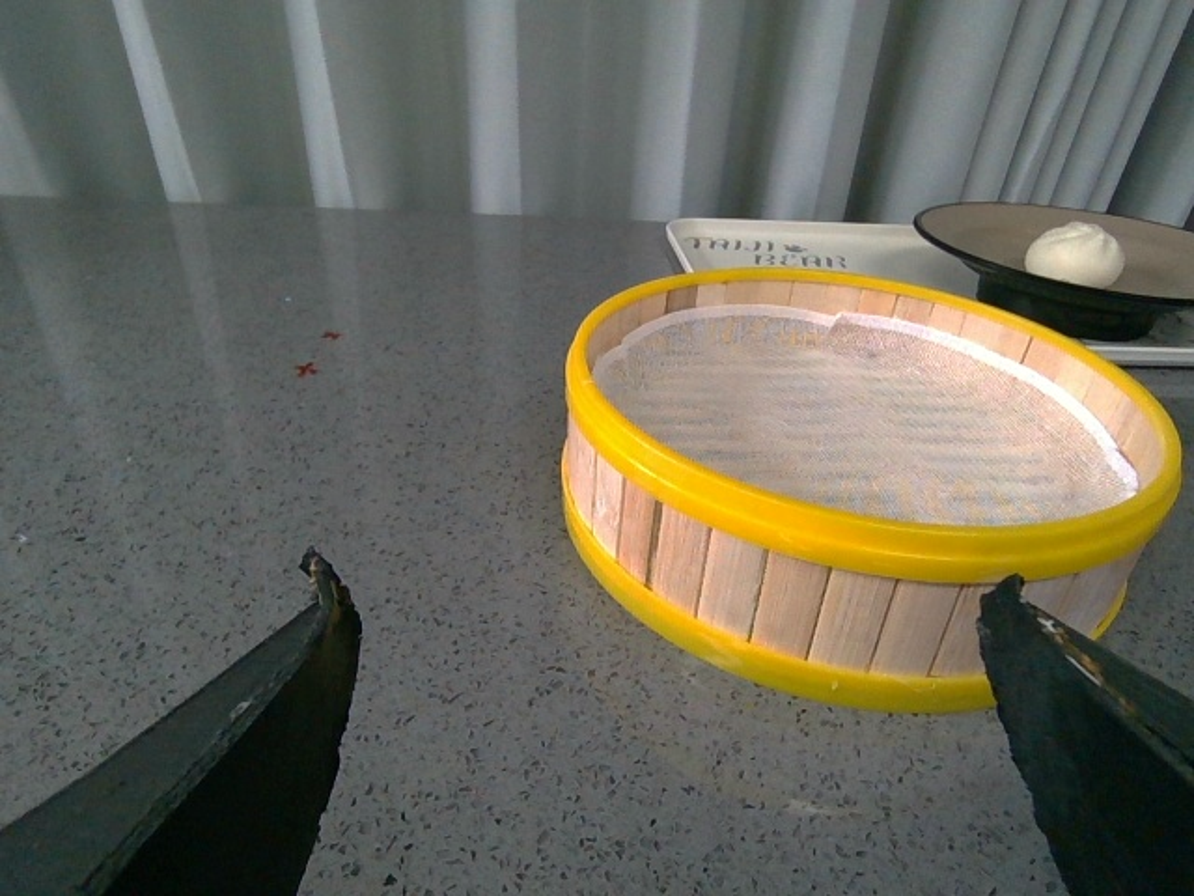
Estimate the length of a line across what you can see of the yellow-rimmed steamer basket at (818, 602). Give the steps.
Physical size: about 18.1 cm
Edges: (568, 433), (1142, 548)
Apparent size = sqrt((1142 - 568)^2 + (548 - 433)^2) = 585 px
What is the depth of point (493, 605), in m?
0.259
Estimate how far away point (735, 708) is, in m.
0.227
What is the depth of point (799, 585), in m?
0.209
